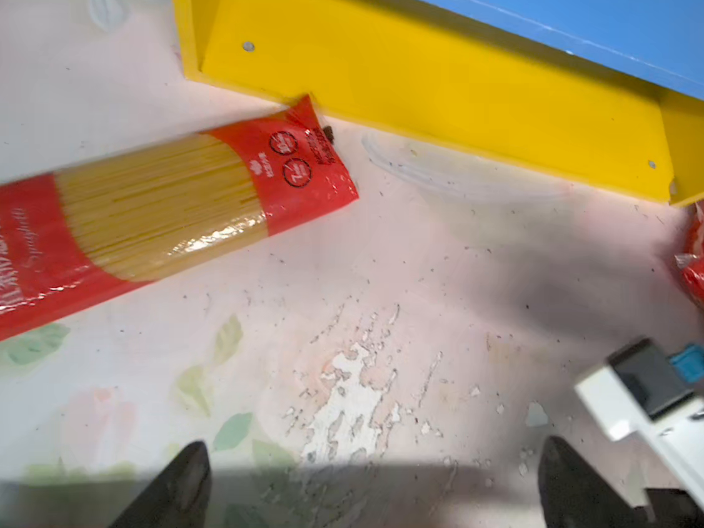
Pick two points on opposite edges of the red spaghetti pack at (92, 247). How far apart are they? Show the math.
True size: about 8.3 cm
Endpoints: (71, 168), (107, 299)
Size in pixels = sqrt((107 - 71)^2 + (299 - 168)^2) = 136 px
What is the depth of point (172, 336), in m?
0.275
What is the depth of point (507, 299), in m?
0.359
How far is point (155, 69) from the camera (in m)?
0.335
